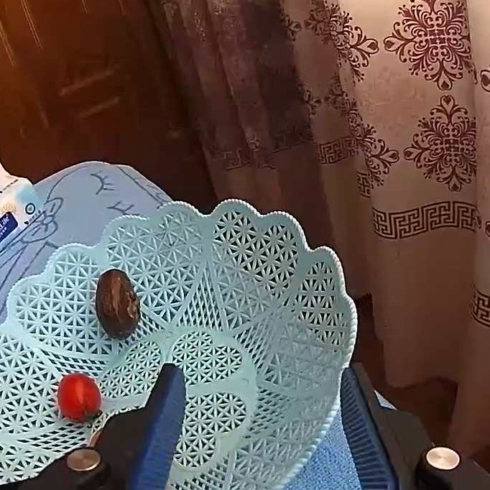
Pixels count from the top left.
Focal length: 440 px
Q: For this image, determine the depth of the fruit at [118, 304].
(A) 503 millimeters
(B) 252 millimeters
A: (B)
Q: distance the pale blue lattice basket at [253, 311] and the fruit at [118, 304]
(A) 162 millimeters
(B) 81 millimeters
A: (B)
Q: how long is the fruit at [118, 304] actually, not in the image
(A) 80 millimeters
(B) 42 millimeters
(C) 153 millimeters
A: (B)
